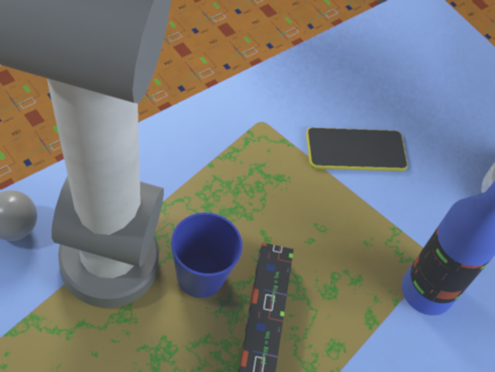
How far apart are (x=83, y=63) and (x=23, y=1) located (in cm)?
6.0

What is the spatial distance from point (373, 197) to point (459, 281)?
224 mm

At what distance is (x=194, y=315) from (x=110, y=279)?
12.0 centimetres

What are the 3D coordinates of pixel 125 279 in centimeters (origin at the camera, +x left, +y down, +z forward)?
(15.6, 12.0, 104.6)

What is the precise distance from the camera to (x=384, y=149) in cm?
125.2

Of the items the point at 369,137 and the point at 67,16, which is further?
the point at 369,137

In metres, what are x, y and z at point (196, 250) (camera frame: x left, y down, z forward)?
(0.068, 0.087, 1.102)

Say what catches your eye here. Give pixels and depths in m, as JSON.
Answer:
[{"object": "cup", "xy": [204, 253], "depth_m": 1.108}, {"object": "ball", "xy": [16, 215], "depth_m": 1.044}]

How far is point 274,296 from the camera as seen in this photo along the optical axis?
1.059 m

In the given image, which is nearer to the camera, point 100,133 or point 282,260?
point 100,133

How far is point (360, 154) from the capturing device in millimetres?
1241

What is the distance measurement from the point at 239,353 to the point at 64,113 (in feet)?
1.539

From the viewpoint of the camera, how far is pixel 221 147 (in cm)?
122.1

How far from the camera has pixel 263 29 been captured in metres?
2.642

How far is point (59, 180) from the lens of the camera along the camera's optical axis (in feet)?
3.776

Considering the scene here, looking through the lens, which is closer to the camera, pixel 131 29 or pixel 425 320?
pixel 131 29

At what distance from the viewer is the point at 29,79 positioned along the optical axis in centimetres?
240.0

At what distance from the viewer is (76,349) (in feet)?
3.359
